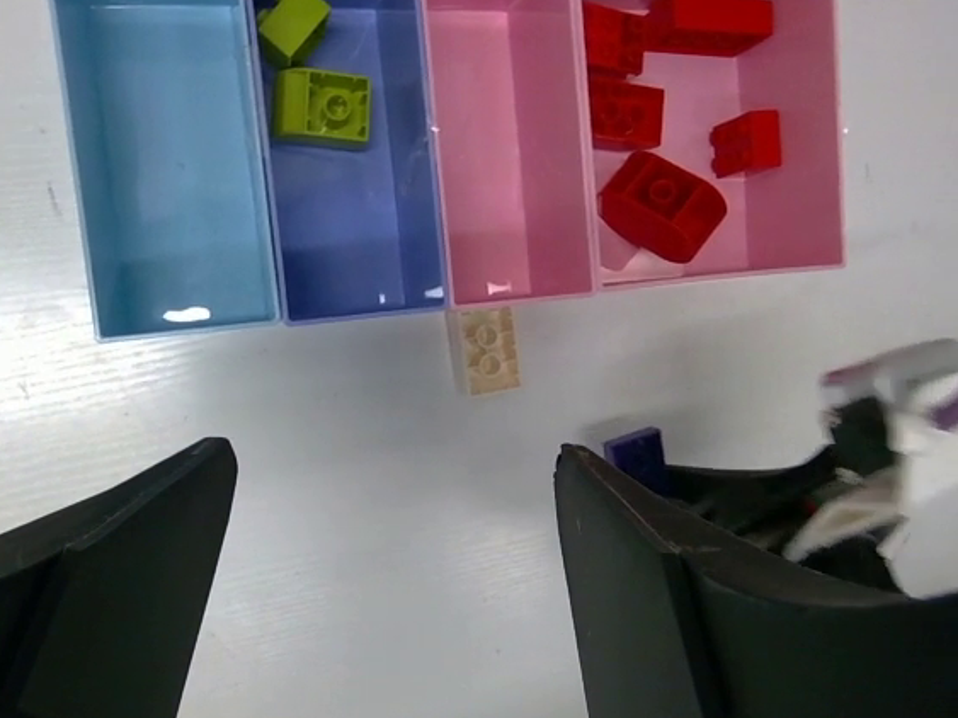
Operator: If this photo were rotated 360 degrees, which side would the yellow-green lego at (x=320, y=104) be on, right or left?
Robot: left
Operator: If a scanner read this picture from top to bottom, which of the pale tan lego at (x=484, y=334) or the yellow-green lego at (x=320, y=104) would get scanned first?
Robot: the yellow-green lego
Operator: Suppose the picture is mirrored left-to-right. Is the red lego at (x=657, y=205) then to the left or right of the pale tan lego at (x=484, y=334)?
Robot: left
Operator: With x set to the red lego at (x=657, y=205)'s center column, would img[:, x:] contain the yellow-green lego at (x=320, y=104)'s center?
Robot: no
